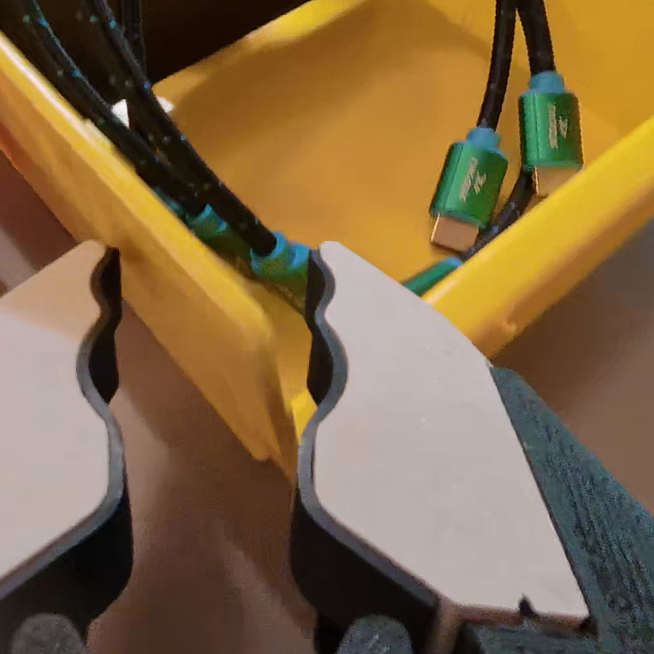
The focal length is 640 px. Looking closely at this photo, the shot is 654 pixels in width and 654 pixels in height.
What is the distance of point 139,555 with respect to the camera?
0.543 ft

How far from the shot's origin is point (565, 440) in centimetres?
8.9

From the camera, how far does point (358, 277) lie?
0.115 metres

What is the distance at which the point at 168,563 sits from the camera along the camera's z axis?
0.166 m

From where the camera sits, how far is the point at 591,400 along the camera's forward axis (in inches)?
8.14

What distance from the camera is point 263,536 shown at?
6.82 inches

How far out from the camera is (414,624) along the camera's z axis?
69 mm

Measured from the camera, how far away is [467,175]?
0.216 metres
